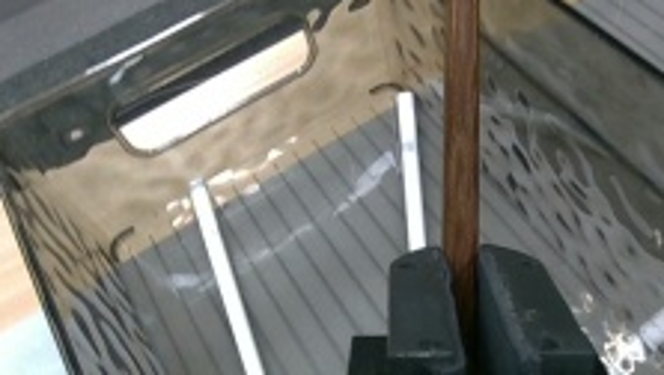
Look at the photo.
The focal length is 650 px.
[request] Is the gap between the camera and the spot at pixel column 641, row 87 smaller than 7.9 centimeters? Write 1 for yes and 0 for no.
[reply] 0
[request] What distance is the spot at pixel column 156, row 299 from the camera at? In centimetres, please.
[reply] roughly 26.5 centimeters
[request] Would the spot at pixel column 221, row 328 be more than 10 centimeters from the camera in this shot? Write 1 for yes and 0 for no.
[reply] 1
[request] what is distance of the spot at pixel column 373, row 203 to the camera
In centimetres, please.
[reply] roughly 26.7 centimeters
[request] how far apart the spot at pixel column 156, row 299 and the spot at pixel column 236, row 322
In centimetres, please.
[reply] roughly 4.1 centimeters
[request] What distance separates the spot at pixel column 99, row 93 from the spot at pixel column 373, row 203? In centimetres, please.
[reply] roughly 10.9 centimeters
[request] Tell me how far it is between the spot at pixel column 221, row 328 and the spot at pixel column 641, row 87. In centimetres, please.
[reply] roughly 17.1 centimeters
